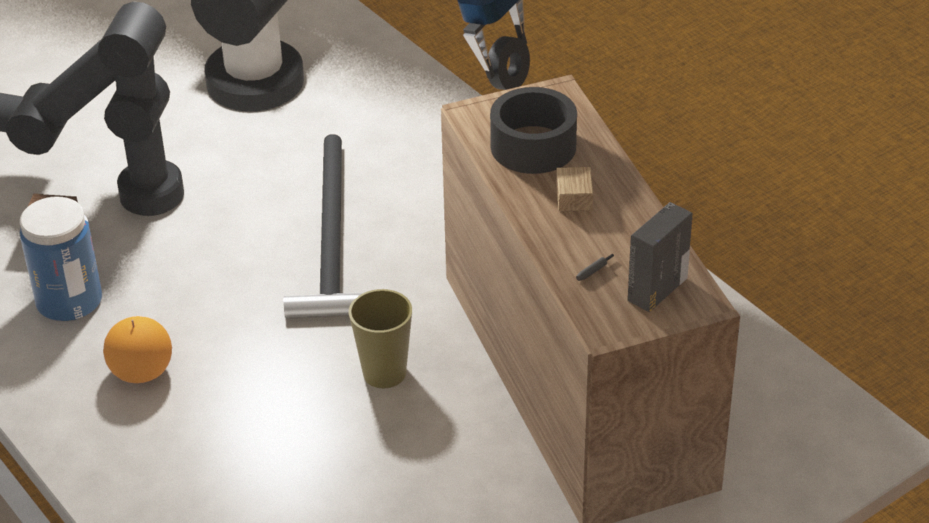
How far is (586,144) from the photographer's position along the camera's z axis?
2.167m

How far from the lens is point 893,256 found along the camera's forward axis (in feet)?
11.267

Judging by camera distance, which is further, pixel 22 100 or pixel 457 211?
pixel 22 100

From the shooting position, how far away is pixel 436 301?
2.366m

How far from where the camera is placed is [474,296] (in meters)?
2.286

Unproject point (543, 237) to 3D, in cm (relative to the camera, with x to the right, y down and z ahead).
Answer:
(8.5, -2.5, 204.7)

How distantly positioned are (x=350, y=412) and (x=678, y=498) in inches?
15.54

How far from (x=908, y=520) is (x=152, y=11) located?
142.4 centimetres

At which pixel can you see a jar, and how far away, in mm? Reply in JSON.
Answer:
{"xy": [60, 258], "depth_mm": 2278}

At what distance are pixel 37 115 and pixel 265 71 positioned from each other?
35.6 cm

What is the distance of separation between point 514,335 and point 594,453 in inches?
8.20

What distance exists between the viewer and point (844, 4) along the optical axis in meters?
4.031

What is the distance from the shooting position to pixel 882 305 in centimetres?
333.8

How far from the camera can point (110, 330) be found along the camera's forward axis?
7.363 ft

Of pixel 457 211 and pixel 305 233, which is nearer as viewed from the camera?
pixel 457 211

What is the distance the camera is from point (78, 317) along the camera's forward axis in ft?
7.692

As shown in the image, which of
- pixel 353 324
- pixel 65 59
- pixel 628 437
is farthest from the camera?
pixel 65 59

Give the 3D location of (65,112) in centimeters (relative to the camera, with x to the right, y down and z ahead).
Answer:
(-50.5, -18.8, 242.9)

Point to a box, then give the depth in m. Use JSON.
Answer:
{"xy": [659, 256], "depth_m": 1.918}
